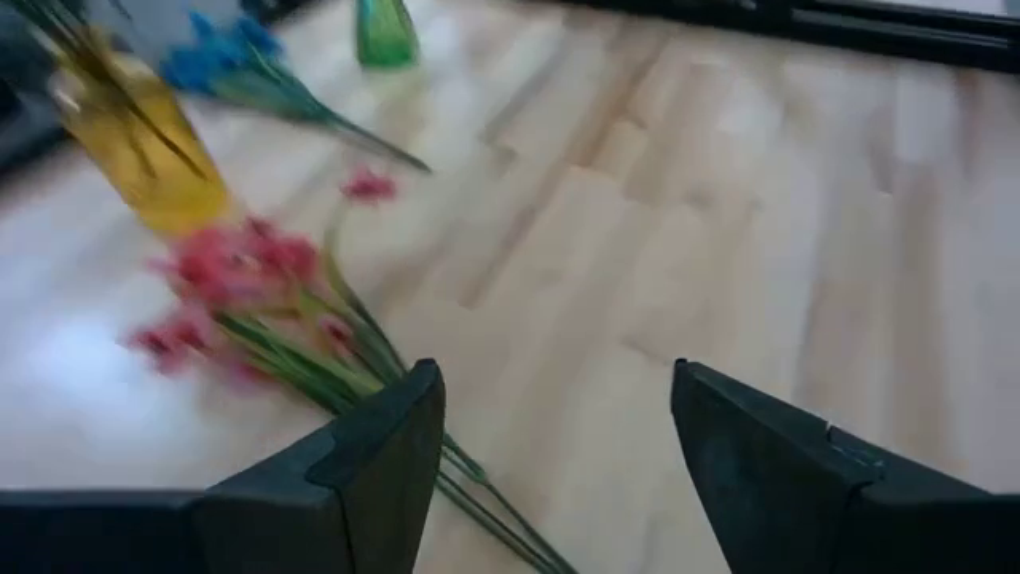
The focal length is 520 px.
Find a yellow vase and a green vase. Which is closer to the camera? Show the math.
Yellow vase: at (156, 166), depth: about 33.6 cm
Green vase: at (388, 39), depth: about 50.1 cm
Comparison: 33.6 < 50.1
Answer: yellow vase
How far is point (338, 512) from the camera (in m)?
0.057
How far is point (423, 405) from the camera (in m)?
0.086
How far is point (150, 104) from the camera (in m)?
0.322
